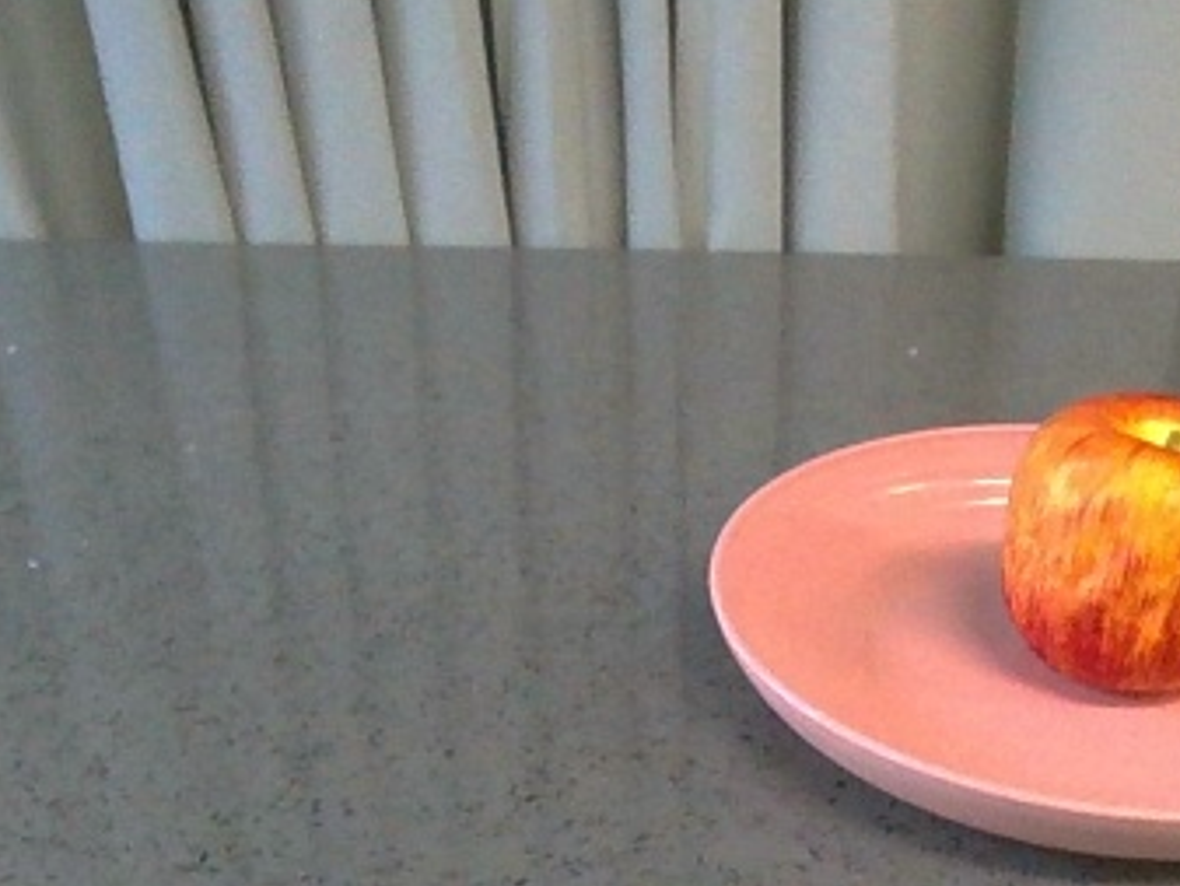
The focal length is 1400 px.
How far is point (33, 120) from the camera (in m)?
0.696
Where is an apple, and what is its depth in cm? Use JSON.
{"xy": [1153, 523], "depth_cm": 30.0}
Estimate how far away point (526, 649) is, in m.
0.366
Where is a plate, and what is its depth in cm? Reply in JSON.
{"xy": [852, 576], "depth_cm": 38.2}
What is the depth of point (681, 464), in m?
0.475
